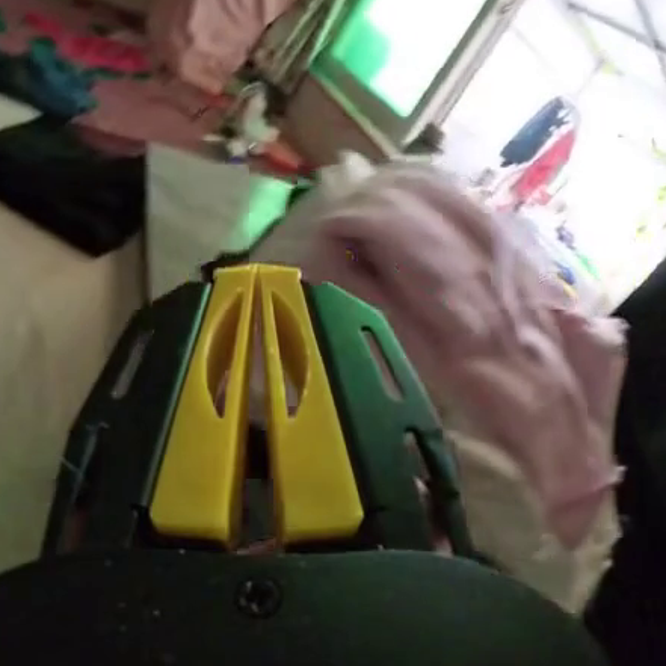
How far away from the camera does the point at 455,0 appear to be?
1283 mm

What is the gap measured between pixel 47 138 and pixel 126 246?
0.30 m

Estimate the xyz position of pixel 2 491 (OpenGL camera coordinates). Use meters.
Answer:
(-0.306, -0.166, -0.313)

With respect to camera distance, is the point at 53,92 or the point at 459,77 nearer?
the point at 53,92

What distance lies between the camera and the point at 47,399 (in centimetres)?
39.4

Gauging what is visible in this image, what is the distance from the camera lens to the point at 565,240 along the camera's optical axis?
368.4cm

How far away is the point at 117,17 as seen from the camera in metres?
1.58

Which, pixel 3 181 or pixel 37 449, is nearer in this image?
pixel 37 449

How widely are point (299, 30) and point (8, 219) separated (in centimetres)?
150.9

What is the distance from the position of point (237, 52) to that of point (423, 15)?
2.575 feet

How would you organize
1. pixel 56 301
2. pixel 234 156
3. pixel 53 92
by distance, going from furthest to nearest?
pixel 234 156 → pixel 53 92 → pixel 56 301

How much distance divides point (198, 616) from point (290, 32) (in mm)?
1886

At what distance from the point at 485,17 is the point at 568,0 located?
9.519 feet

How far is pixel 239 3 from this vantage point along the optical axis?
4.230 ft

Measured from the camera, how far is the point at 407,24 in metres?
1.47

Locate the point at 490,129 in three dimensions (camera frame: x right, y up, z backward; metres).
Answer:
(1.451, 1.731, -3.376)

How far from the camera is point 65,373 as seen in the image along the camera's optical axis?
1.393 ft

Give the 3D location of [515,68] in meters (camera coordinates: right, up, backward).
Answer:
(1.660, 2.152, -3.032)

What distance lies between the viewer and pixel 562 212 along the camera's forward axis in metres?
3.70

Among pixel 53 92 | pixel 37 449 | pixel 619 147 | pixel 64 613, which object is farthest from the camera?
pixel 619 147

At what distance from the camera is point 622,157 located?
316.4cm

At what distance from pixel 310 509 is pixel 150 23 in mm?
2212

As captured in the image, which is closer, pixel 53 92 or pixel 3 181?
pixel 3 181
